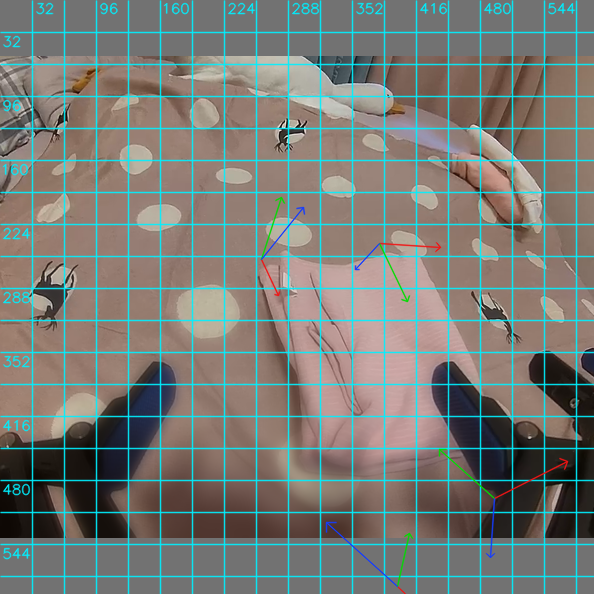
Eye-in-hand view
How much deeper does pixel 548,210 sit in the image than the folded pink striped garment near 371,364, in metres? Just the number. 0.798
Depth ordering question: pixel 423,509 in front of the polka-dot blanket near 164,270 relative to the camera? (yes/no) yes
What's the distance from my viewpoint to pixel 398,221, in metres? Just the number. 0.534
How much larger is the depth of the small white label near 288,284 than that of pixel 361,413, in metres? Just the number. 0.092
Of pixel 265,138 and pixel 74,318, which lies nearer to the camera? pixel 74,318
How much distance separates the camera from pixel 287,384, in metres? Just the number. 0.270
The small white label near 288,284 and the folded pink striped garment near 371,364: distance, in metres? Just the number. 0.116
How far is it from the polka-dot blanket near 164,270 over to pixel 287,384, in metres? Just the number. 0.193
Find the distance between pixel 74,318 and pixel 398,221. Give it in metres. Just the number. 0.527
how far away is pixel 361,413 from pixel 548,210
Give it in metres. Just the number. 1.532
